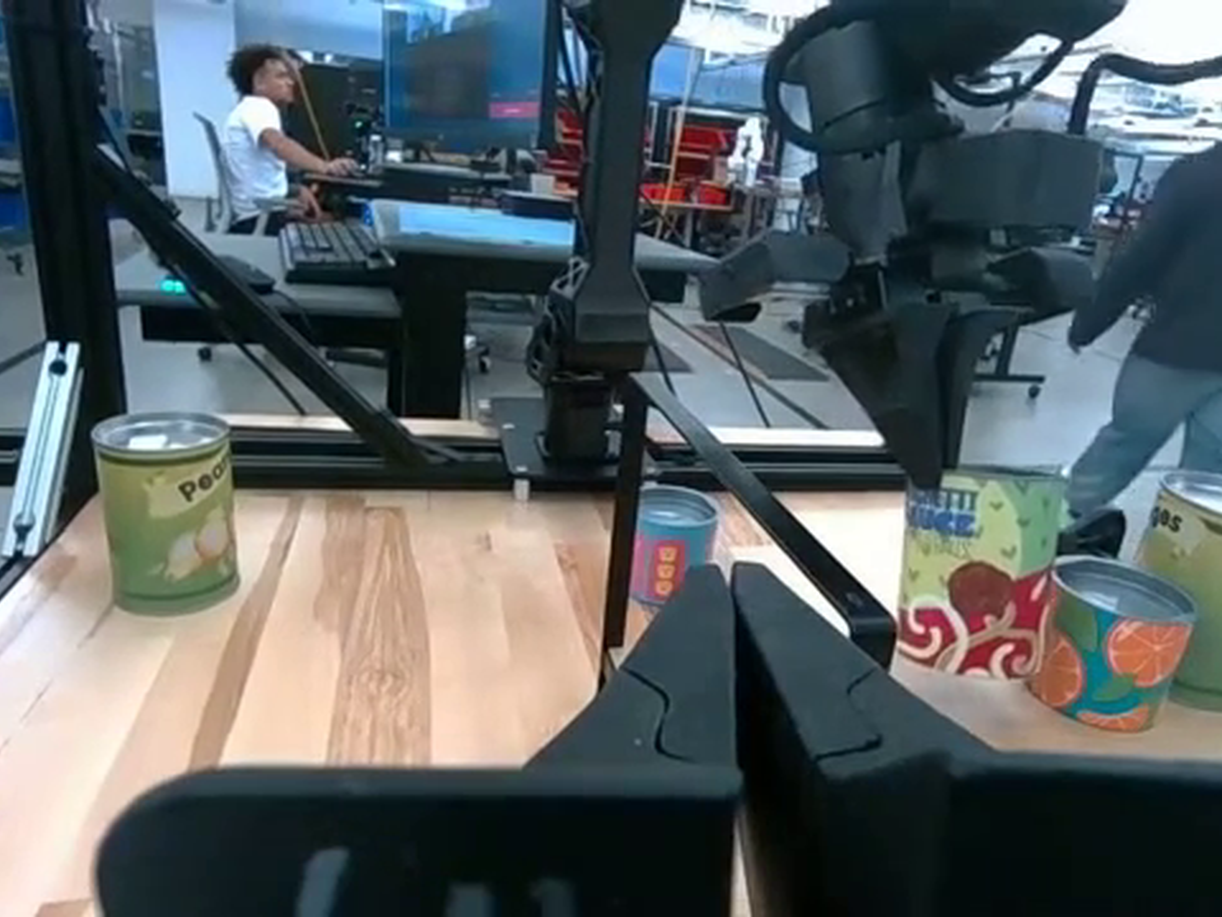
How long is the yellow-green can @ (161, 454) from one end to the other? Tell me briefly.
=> Based on the photo, the length of the yellow-green can @ (161, 454) is estimated at 11.1 centimeters.
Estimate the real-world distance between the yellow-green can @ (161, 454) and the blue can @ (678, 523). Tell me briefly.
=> The yellow-green can @ (161, 454) and the blue can @ (678, 523) sit about 29.2 centimeters from each other.
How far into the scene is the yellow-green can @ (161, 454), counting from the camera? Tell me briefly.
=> Relative to the camera, the yellow-green can @ (161, 454) sits at a depth of 42.9 centimeters.
